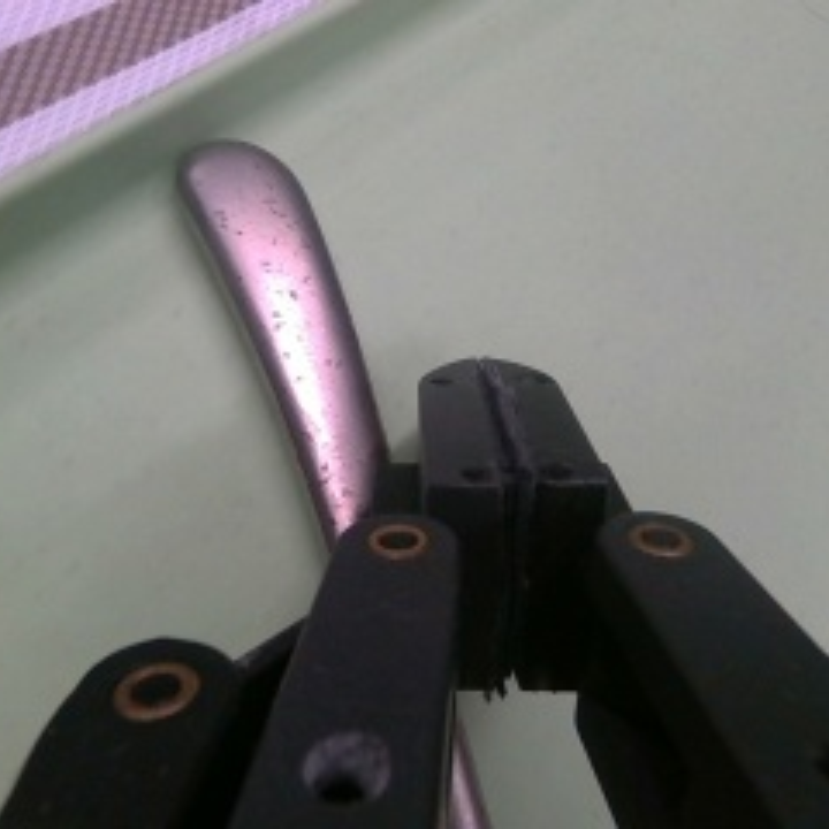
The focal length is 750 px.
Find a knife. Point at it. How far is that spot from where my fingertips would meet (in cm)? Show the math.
Where the fingertips would meet: pixel (472, 457), depth ≈ 11.2 cm
Knife: pixel (291, 326), depth ≈ 10.7 cm
Forward = object depth − fingertip depth = 10.7 − 11.2 = -0.5 cm
Right of the fingertips ≈ -2.6 cm
Down from the fingertips ≈ -1.9 cm
Distance = √(forward² + right² + down²) = √((-0.5)² + (-2.6)² + (-1.9)²) = 3.3 cm
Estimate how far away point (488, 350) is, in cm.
11.9
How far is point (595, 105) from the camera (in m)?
0.15
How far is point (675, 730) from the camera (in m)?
0.06
